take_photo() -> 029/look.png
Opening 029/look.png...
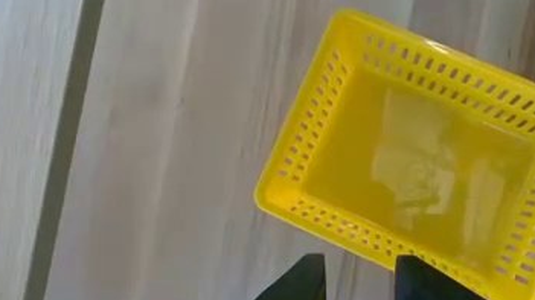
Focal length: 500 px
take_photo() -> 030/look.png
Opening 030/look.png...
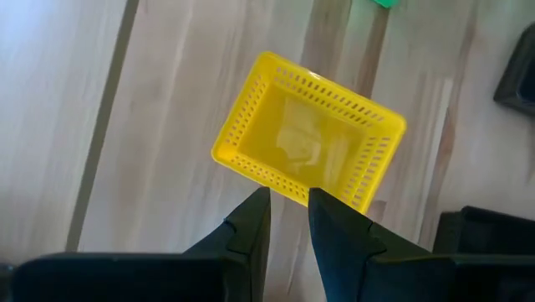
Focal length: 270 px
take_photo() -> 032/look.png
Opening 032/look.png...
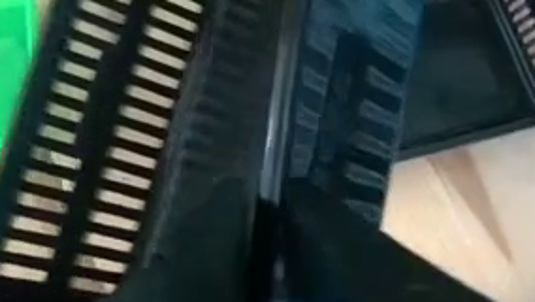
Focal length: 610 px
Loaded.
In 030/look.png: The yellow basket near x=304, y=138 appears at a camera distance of 30.7 centimeters.
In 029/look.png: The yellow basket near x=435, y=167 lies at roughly 29.4 centimeters from the camera.
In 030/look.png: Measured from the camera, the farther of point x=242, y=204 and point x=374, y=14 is point x=374, y=14.
